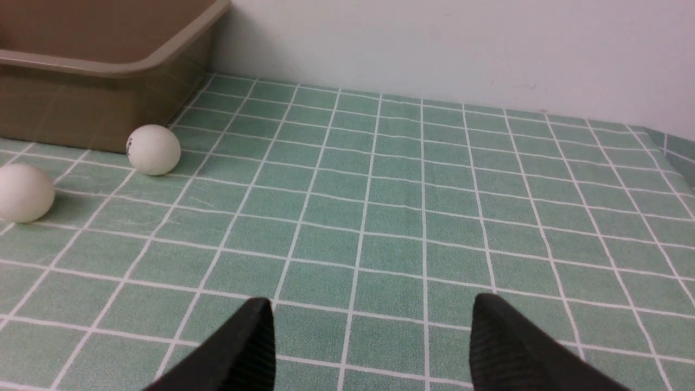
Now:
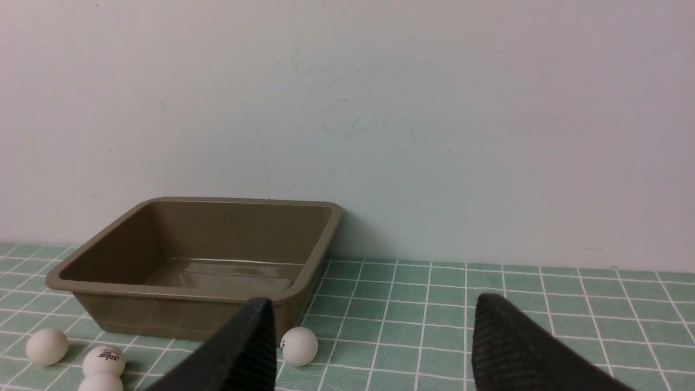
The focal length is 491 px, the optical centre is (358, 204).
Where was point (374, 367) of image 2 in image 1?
[255, 183]
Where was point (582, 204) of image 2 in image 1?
[524, 27]
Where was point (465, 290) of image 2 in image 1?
[376, 118]
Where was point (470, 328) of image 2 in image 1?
[379, 154]
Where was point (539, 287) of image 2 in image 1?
[460, 122]
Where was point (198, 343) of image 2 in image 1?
[15, 143]
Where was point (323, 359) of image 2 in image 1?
[188, 171]
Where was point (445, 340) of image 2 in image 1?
[347, 163]
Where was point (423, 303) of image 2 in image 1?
[325, 127]
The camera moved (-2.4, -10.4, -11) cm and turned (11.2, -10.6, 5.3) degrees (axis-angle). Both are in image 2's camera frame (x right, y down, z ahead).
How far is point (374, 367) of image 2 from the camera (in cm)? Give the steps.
Match in image 1: (255, 183)
Lens distortion: small
With the camera's turn undone = (255, 183) rotated by (-11.2, 10.6, -5.3) degrees = (350, 285)
Parallax in y = 285 - 367 = -82 px
Pixels from centre = 285 - 204 = 81 px
Depth = (focal length * move down - pixels from centre * move ahead) / parallax = (491 * (-10.4) - 81 * (-11)) / (-82) = (-5106.4 - (-891)) / (-82) = -4215.4 / (-82) = 51.4 cm
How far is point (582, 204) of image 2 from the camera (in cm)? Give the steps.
Match in image 1: (524, 27)
Lens distortion: small
With the camera's turn undone = (524, 27) rotated by (-11.2, 10.6, -5.3) degrees = (607, 101)
Parallax in y = 101 - 204 = -103 px
Pixels from centre = 101 - 204 = -103 px
Depth = (focal length * move down - pixels from centre * move ahead) / parallax = (491 * (-10.4) - (-103) * (-11)) / (-103) = (-5106.4 - 1133) / (-103) = -6239.4 / (-103) = 60.6 cm
